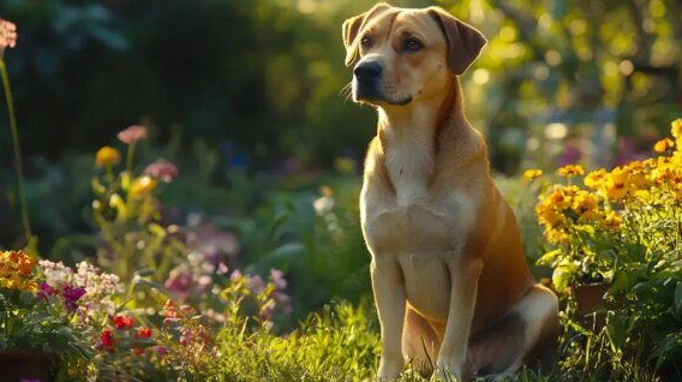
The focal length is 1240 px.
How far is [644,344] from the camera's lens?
501 centimetres

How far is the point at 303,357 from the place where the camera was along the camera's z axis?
5.26 m

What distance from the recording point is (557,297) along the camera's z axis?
5523 mm

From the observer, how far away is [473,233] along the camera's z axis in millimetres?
4917

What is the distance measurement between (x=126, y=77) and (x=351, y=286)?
537 centimetres

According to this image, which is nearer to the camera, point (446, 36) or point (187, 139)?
point (446, 36)

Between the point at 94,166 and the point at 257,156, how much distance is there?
2372 millimetres

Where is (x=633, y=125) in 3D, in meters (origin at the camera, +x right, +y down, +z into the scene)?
(2.28, -0.51, 9.77)

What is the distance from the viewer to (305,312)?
7.04 metres

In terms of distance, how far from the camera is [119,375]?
5.54 meters

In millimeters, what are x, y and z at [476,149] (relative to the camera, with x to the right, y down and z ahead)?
(545, -167, 5021)

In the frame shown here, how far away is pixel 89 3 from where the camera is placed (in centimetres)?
1168

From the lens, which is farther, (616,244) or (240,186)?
(240,186)

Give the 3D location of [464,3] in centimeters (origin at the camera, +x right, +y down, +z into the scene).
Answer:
(103, -157, 1042)

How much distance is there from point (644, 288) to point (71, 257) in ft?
16.2

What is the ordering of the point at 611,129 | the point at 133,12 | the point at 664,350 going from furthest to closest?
the point at 133,12
the point at 611,129
the point at 664,350

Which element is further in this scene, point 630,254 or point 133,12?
point 133,12

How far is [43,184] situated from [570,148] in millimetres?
4473

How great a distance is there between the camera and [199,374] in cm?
514

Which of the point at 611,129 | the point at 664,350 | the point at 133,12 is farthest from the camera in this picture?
the point at 133,12

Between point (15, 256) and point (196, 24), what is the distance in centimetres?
820

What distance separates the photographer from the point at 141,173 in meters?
10.3

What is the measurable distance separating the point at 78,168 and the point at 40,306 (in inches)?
231
